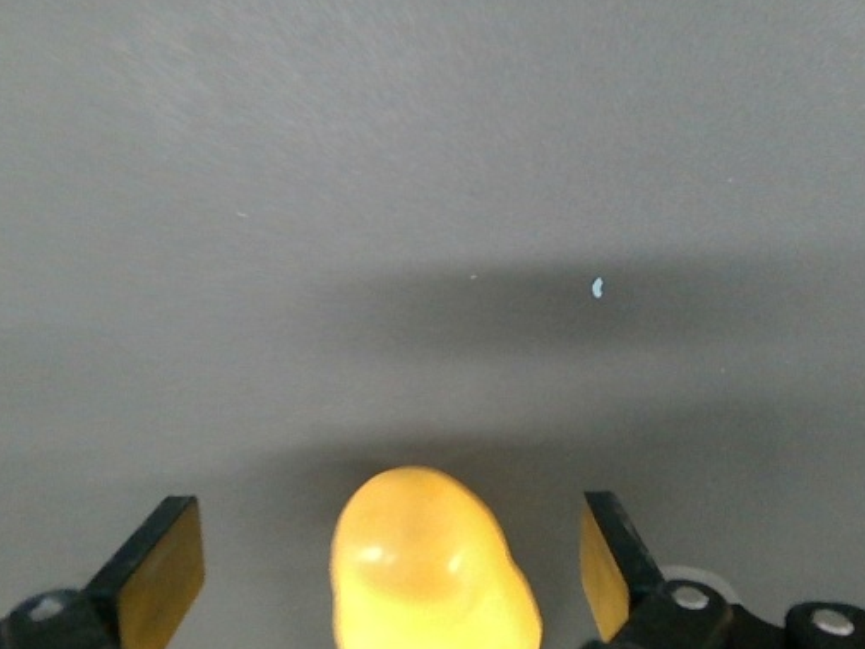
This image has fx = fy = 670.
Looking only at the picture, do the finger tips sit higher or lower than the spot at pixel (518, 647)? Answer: The finger tips are higher in the picture.
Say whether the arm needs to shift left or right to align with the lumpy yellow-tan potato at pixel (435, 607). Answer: With respect to the fingers, the lumpy yellow-tan potato at pixel (435, 607) is located on the right.
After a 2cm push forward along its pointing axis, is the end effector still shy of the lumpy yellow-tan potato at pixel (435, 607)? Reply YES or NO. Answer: YES
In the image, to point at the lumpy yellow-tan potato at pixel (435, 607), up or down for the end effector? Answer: In the gripper's camera frame, the direction toward the lumpy yellow-tan potato at pixel (435, 607) is down.
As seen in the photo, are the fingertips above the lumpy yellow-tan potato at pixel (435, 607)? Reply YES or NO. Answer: YES.
